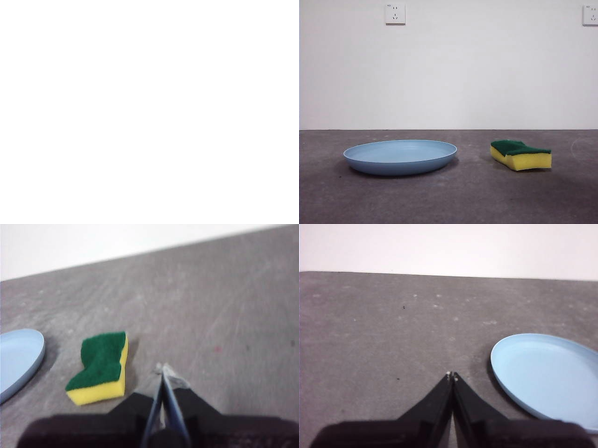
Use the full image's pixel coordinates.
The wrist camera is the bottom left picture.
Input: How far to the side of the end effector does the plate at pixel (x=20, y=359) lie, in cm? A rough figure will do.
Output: Approximately 25 centimeters to the left.
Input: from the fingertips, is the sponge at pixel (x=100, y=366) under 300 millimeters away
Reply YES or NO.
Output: YES
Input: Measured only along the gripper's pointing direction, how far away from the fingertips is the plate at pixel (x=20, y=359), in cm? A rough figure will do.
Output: 23 centimeters.
